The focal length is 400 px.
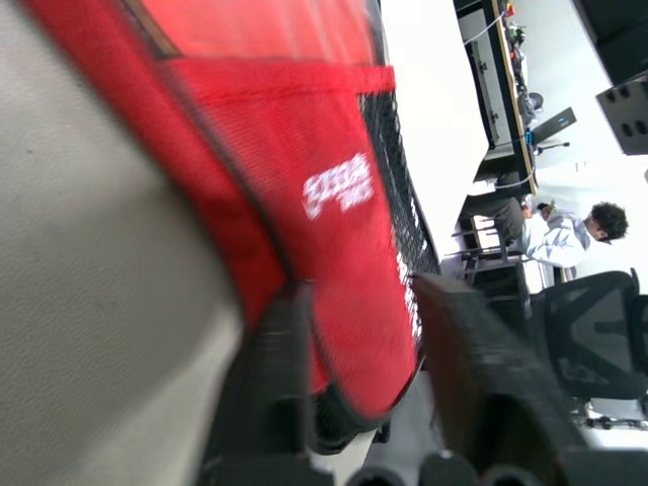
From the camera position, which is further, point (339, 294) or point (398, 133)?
point (398, 133)

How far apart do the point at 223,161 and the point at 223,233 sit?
0.060 feet

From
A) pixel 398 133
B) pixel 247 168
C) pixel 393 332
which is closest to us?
pixel 247 168

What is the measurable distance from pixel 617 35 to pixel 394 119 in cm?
8.8

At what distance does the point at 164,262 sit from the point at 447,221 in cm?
26.1

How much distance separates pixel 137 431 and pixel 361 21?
166mm

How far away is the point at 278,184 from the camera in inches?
3.91

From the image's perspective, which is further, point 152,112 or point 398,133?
point 398,133

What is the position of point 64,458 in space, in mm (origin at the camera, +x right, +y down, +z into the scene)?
(-47, 39, 71)

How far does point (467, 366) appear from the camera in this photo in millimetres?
68

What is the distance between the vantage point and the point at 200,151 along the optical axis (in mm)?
88

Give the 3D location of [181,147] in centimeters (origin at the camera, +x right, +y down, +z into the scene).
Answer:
(-3.1, -2.1, 8.7)

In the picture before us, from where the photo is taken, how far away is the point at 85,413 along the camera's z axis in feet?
0.244

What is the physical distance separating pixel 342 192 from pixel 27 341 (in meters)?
0.084

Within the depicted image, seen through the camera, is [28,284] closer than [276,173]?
Yes

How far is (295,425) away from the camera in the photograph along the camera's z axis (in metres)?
0.062

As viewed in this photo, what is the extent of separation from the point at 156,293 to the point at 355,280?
0.191 feet

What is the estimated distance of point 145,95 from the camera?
8.2 centimetres

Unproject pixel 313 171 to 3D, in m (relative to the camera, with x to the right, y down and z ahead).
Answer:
(-0.003, -0.020, 0.111)

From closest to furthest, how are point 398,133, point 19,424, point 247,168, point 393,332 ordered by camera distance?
1. point 19,424
2. point 247,168
3. point 393,332
4. point 398,133

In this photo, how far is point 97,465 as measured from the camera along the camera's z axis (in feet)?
0.248

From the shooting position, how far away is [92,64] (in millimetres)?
78

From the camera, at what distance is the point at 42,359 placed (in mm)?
69
